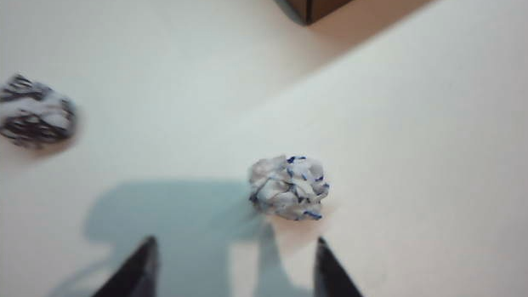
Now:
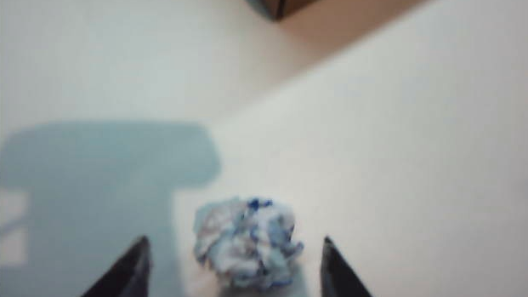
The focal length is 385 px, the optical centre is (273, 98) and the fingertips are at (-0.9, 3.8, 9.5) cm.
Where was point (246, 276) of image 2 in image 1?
[285, 203]
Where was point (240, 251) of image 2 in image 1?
[280, 184]
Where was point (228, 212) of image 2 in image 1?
[272, 164]
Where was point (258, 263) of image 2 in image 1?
[294, 194]
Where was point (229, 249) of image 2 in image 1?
[273, 184]
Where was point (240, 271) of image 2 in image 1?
[281, 199]
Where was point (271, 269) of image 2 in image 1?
[304, 198]
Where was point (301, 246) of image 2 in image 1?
[327, 186]
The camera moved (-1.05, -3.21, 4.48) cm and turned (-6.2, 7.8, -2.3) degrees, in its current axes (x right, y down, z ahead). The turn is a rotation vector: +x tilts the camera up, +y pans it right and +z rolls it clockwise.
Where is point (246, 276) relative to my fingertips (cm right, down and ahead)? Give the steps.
Same point in image 1: (285, 203)
Lens distortion: small
Corrected for the turn = (285, 203) rotated by (6.2, -7.8, 2.3) degrees = (229, 159)
Parallax in y = 159 − 276 = -117 px
Pixels from centre = 159 − 98 = 61 px
Depth = (focal length × move down − pixels from centre × move ahead) / parallax = (385 × (-3.21) − 61 × 4.48) / (-117) = (-1235.85 − 273.28) / (-117) = -1509.13 / (-117) = 12.9 cm
Right of the camera = (x − centre x) × depth / focal length = (246 − 273) × 12.9 / 385 = -0.9 cm
Down from the camera = (y − centre y) × depth / focal length = (276 − 98) × 12.9 / 385 = 6.0 cm
Offset = (right, down, depth) − fingertips = (-0.9, 6.0, 12.9) − (-0.9, 3.8, 9.5) = (0.0, 2.2, 3.4) cm
If I closed now, would that point be between the fingertips? no
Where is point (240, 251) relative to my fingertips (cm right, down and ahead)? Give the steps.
Same point in image 1: (280, 184)
Lens distortion: small
Corrected for the turn = (280, 184) rotated by (6.2, -7.8, 2.3) degrees = (225, 141)
Parallax in y = 141 − 251 = -110 px
Pixels from centre = 141 − 98 = 43 px
Depth = (focal length × move down − pixels from centre × move ahead) / parallax = (385 × (-3.21) − 43 × 4.48) / (-110) = (-1235.85 − 192.64) / (-110) = -1428.49 / (-110) = 13.0 cm
Right of the camera = (x − centre x) × depth / focal length = (240 − 273) × 13.0 / 385 = -1.1 cm
Down from the camera = (y − centre y) × depth / focal length = (251 − 98) × 13.0 / 385 = 5.2 cm
Offset = (right, down, depth) − fingertips = (-1.1, 5.2, 13.0) − (-0.9, 3.8, 9.5) = (-0.2, 1.4, 3.5) cm
If I closed now, would that point be between the fingertips? no
